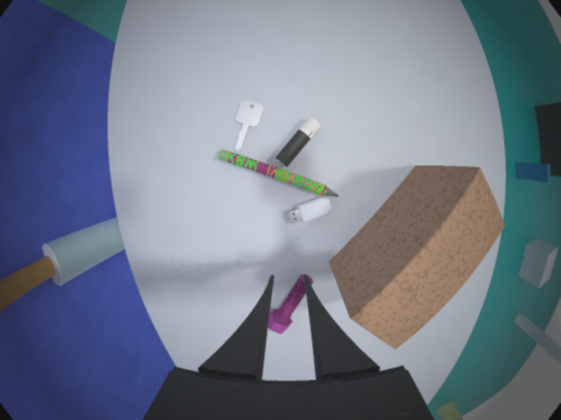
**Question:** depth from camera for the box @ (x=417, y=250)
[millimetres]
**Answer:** ~113 mm

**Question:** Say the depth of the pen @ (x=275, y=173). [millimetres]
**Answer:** ~188 mm

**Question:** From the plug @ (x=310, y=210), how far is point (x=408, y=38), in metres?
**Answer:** ~0.239 m

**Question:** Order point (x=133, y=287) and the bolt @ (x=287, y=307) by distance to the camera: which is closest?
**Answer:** the bolt @ (x=287, y=307)

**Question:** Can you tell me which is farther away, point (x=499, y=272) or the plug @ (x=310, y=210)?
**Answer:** point (x=499, y=272)

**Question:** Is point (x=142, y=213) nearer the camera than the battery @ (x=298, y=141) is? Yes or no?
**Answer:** no

